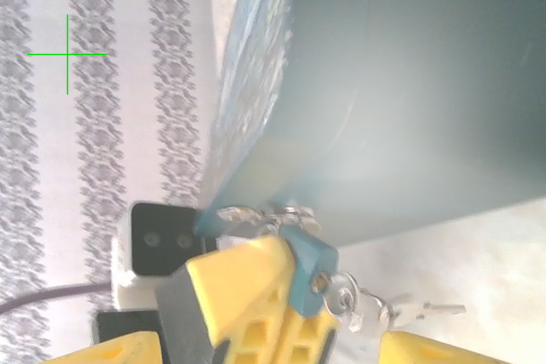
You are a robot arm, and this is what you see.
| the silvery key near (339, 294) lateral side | right |
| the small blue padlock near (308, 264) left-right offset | right 13 millimetres |
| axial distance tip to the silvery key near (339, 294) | 34 millimetres |
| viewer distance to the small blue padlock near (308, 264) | 134 millimetres |
